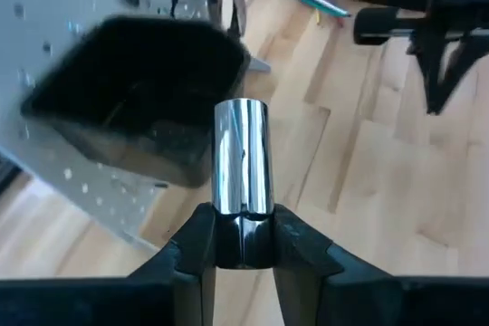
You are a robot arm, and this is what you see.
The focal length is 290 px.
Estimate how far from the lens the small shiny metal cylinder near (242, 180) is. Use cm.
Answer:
10.0
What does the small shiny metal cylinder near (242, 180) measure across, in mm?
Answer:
21
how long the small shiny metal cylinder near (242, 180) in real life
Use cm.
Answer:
4.1
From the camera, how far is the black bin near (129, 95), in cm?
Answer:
22.3
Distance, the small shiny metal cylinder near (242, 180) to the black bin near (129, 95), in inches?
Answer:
6.1
